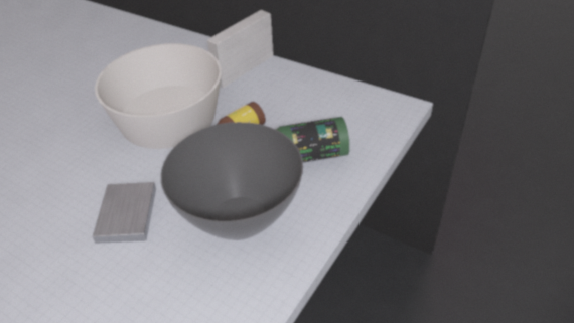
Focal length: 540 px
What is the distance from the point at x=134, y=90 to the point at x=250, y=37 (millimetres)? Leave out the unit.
234

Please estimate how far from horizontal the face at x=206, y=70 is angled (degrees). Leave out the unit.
76

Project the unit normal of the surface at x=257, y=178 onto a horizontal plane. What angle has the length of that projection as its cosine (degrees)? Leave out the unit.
34

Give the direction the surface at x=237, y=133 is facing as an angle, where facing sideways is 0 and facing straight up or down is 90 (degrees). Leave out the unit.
16

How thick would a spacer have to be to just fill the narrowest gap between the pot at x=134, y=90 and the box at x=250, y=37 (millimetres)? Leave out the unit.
15

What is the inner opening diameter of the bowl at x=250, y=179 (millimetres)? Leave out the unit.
182

